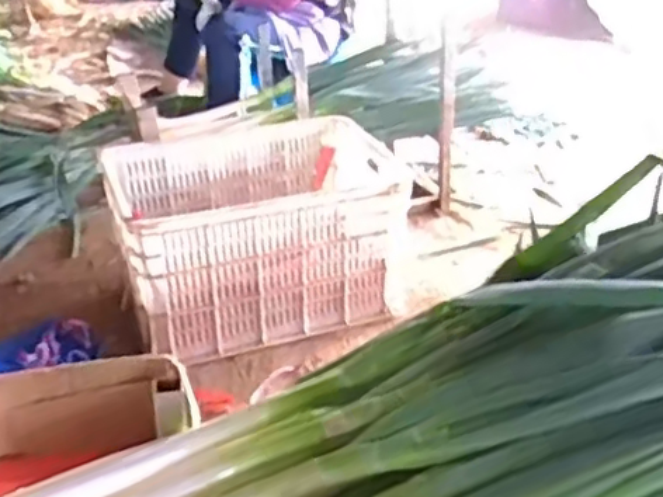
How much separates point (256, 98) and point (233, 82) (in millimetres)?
89

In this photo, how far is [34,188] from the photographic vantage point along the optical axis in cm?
242.8

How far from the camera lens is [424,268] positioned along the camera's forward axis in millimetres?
2120

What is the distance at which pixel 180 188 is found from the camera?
191.1cm

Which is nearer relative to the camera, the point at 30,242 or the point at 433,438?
the point at 433,438

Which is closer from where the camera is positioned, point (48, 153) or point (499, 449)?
point (499, 449)

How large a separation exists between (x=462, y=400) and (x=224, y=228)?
875mm

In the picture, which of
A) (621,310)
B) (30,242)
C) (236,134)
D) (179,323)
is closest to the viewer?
(621,310)

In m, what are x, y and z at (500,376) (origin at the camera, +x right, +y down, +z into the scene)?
(0.150, 0.114, 0.709)

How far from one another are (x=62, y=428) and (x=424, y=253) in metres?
1.08

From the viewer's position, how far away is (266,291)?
1.64 meters

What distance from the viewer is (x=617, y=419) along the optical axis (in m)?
0.54

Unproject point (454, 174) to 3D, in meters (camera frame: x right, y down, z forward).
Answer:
(0.373, -0.224, 2.425)

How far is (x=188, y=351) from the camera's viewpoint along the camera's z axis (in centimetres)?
161.6

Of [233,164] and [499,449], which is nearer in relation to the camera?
[499,449]

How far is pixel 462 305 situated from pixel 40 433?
2.783 ft

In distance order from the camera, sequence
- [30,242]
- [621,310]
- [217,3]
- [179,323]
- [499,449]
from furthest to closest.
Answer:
[217,3]
[30,242]
[179,323]
[621,310]
[499,449]

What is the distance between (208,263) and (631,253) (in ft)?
3.20

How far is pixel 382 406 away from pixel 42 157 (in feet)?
7.16

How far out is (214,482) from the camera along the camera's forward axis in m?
0.63

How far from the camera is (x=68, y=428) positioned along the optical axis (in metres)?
1.30

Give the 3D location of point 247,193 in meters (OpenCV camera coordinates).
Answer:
(-0.208, -0.139, 2.013)

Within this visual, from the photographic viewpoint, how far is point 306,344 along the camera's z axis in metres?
1.72
